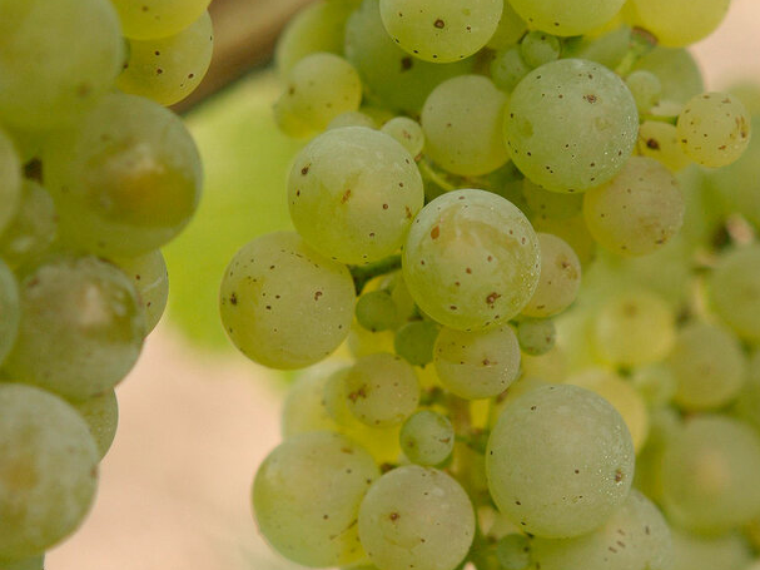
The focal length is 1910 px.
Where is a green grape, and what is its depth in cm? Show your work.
Position in the image: (124, 176)
Edge pixels: (100, 253), (147, 99)
Size in the image = sqrt((147 - 100)^2 + (253 - 99)^2) = 161 px
True size ≈ 1.4 cm
Depth = focal length * true size / size in the image = 1910 * 1.4 / 161 = 16.6 cm
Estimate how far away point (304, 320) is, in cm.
19.2
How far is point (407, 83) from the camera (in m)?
0.208
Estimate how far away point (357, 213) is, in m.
0.184
